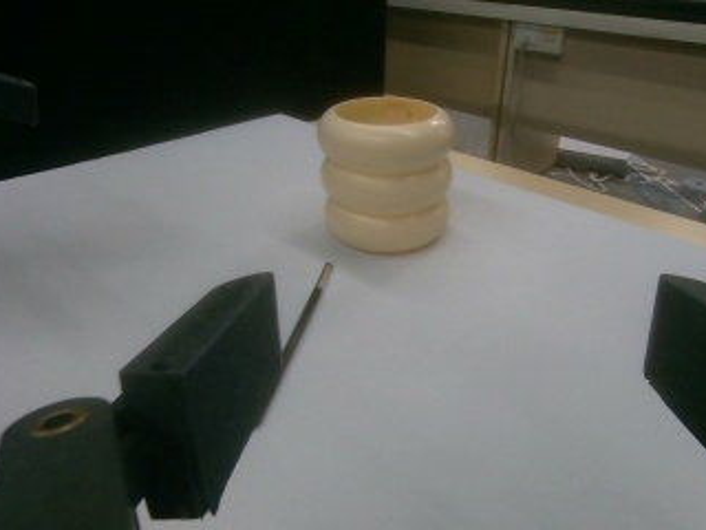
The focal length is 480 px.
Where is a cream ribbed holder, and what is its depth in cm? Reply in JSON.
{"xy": [384, 133], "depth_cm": 32.5}
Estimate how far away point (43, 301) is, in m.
0.314
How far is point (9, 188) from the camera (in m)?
0.452
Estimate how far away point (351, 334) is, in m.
0.299
